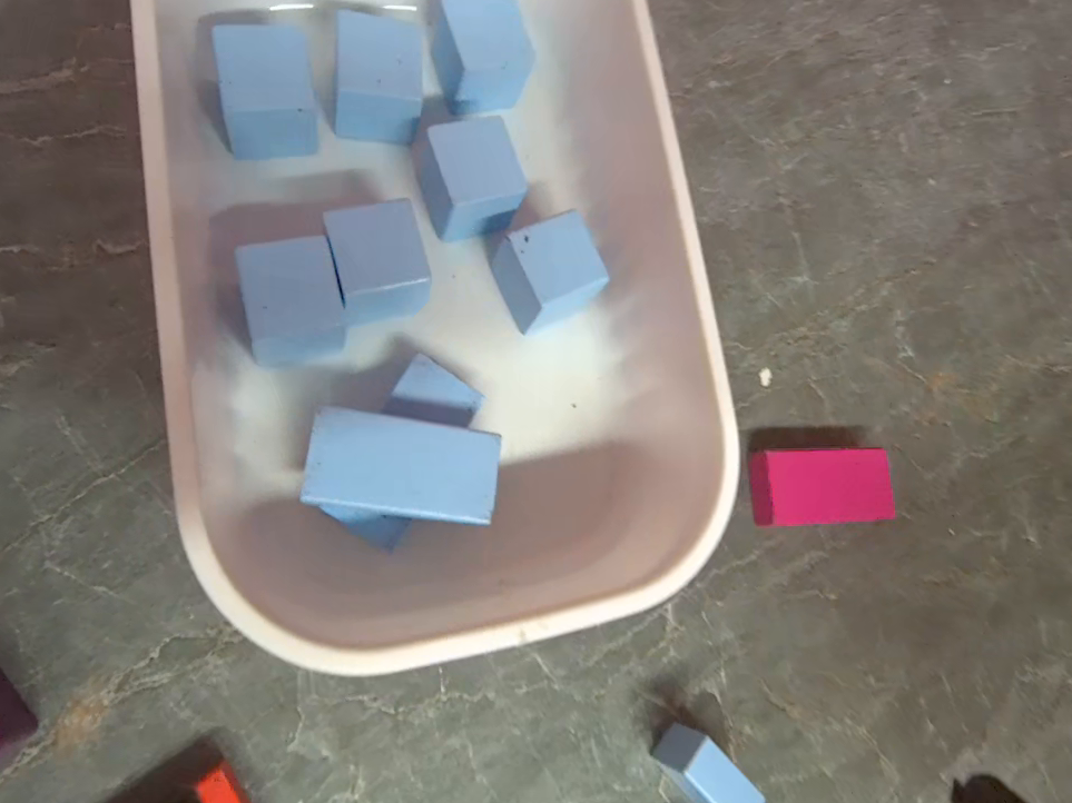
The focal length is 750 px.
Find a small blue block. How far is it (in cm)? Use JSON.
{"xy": [267, 86], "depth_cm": 25.4}
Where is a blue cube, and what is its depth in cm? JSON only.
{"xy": [379, 45], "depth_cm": 26.8}
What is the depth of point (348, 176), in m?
0.286
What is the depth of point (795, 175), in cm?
36.1
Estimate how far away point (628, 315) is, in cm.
28.3
